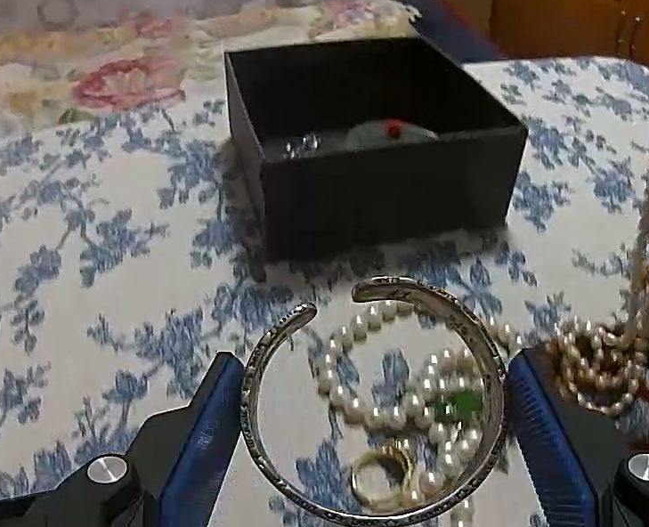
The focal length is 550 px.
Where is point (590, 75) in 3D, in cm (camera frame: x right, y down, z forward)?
(24.2, -17.1, 43.8)

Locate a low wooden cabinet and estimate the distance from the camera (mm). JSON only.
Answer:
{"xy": [602, 0], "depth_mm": 1366}

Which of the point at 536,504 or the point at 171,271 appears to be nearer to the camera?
the point at 536,504

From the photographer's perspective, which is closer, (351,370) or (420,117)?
(351,370)

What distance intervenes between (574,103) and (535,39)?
1548 millimetres

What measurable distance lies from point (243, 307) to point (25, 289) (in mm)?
111

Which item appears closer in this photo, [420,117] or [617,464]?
[617,464]

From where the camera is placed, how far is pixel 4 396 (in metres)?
0.195

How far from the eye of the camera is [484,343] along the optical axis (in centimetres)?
13.0

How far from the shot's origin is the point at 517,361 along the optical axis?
0.112 metres

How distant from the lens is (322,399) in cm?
20.2

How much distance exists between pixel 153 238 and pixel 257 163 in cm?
7.7

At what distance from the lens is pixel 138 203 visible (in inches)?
11.34

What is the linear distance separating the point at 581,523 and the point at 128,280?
22.1 centimetres

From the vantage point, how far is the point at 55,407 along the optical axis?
0.194m

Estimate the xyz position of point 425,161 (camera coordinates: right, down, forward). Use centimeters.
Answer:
(4.5, -4.5, 23.7)

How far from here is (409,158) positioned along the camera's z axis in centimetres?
23.4

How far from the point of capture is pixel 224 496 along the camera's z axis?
172 millimetres
